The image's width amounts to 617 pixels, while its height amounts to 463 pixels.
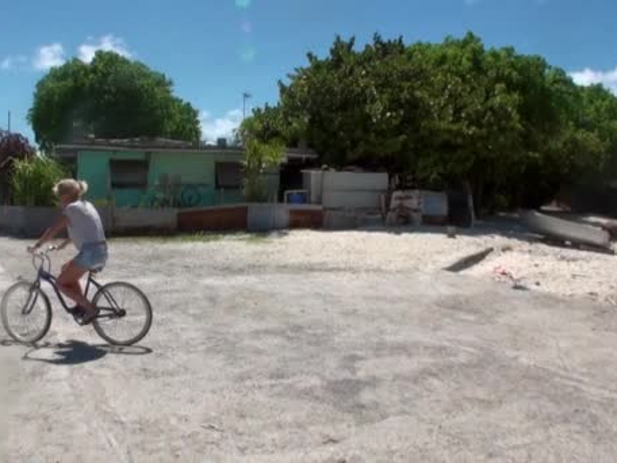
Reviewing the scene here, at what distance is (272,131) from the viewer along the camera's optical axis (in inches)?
930

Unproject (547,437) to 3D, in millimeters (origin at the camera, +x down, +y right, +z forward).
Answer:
(1509, 1742, 5185)

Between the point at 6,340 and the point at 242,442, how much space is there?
3500 millimetres

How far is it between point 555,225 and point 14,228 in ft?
49.0

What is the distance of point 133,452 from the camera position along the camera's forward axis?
14.4 feet

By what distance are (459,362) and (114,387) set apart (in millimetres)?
3464

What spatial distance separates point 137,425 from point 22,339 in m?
2.67

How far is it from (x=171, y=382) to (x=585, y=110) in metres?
35.5

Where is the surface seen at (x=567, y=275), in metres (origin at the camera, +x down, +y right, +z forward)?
(0.86, 5.04, 13.83)

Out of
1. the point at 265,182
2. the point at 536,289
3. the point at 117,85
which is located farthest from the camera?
the point at 117,85

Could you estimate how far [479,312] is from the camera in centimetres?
1009

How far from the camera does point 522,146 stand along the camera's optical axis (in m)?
24.6

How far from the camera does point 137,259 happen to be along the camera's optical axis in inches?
533

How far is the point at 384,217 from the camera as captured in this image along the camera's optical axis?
2095cm

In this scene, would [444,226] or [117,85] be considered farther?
[117,85]

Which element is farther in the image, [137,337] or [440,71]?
[440,71]

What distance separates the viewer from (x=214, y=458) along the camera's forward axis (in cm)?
440

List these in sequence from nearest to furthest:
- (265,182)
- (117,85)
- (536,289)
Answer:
(536,289), (265,182), (117,85)

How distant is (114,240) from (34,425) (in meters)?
12.4

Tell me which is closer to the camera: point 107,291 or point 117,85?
point 107,291

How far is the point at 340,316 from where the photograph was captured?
9.09 meters

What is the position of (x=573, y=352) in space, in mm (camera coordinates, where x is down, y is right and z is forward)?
(1369, 2983, 8032)

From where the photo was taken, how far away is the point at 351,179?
2062 cm
